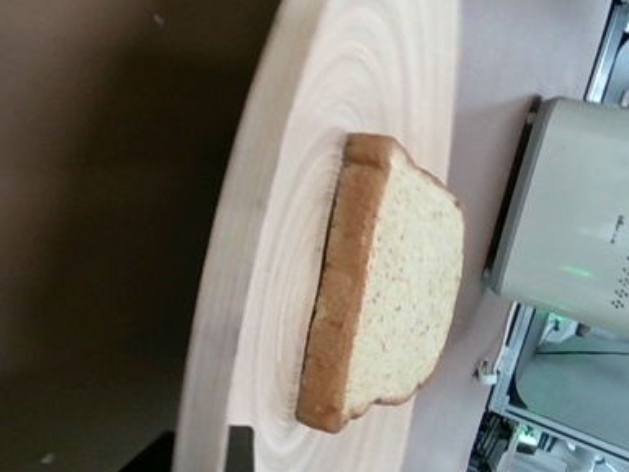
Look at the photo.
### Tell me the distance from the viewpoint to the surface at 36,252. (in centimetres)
About 14.4 centimetres.

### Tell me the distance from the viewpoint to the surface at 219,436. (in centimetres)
About 11.8 centimetres.

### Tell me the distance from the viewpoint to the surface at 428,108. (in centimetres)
About 29.6 centimetres.

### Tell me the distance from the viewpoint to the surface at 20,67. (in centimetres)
About 12.6 centimetres.

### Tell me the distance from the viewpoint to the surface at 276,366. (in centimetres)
About 21.9 centimetres.

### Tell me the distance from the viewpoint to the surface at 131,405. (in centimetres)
About 19.7 centimetres.

